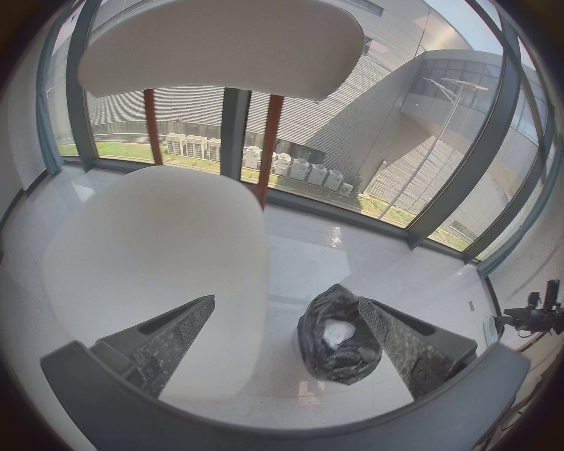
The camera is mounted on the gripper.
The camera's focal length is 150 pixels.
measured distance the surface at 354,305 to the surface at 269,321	12.8in
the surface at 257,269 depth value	7.7in
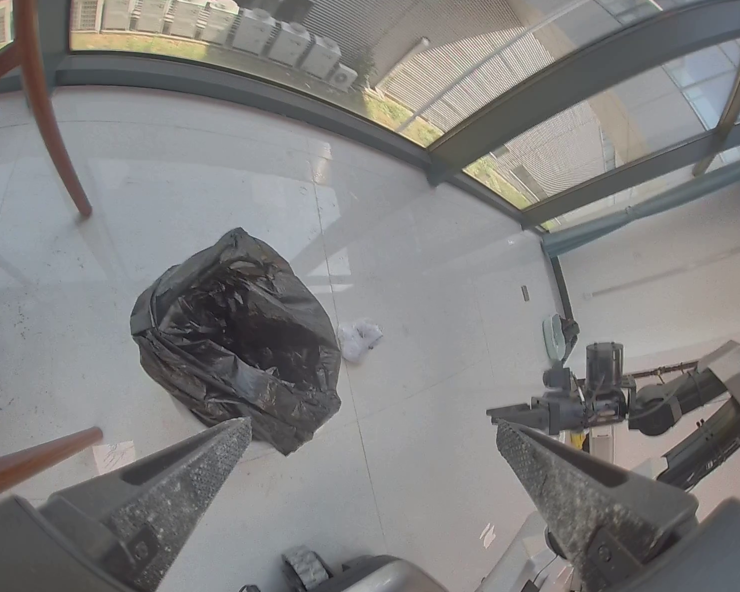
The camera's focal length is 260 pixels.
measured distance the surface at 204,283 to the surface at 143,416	13.3in
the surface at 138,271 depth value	16.1in
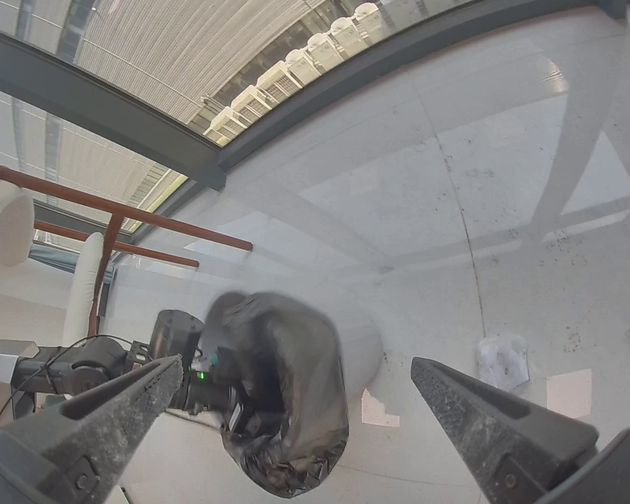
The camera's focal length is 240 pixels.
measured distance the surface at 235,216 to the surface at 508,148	32.1in
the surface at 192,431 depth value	27.3in
